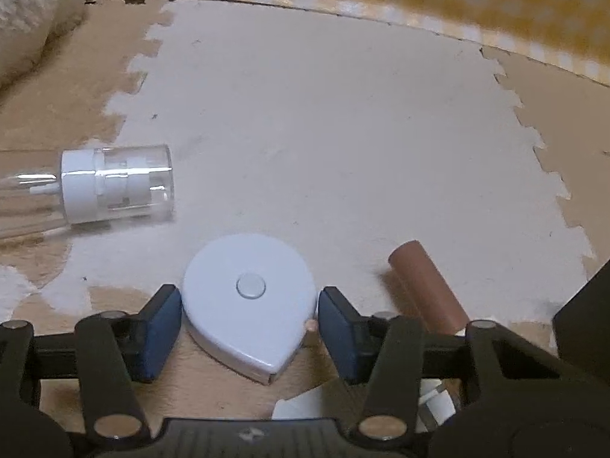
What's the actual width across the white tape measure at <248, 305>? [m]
Around 0.050 m across.
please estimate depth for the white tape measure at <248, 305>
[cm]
Approximately 16.0 cm.
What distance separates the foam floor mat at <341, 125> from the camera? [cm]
The foam floor mat at <341, 125> sits about 26.0 cm away.
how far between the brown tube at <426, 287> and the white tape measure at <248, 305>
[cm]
Just about 7.0 cm.
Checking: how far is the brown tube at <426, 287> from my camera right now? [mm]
Looks like 164 mm.
